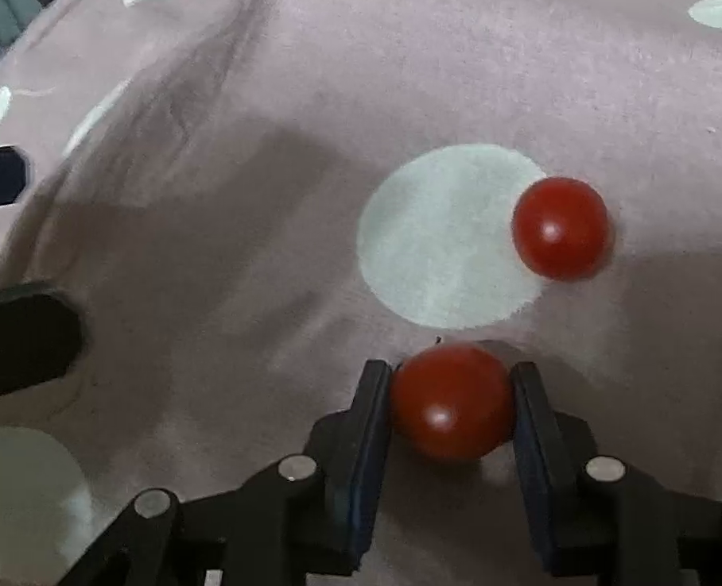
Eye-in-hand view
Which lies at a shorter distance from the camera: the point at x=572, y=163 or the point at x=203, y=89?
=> the point at x=572, y=163
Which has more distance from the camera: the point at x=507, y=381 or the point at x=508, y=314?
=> the point at x=508, y=314
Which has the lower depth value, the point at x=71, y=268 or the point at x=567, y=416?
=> the point at x=567, y=416
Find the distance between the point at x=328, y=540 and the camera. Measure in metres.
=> approximately 0.072 metres
